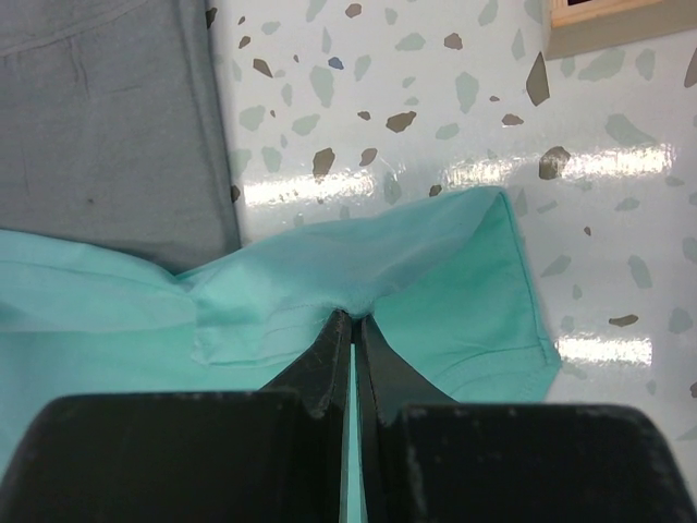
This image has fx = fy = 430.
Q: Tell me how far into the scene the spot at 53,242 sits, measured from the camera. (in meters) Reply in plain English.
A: Along the camera's viewing axis, the spot at 53,242 is 0.353 m out.
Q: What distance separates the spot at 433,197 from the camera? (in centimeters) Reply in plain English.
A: The camera is separated from the spot at 433,197 by 26.2 cm.
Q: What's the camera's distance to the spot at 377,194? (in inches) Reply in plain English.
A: Looking through the camera, the spot at 377,194 is about 10.8 in away.
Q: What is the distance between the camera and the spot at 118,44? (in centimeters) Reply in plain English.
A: The spot at 118,44 sits 29.9 cm from the camera.
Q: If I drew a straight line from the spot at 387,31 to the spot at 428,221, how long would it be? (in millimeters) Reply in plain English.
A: A string stretched from the spot at 387,31 to the spot at 428,221 would measure 117 mm.
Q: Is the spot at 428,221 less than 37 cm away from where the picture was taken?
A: yep
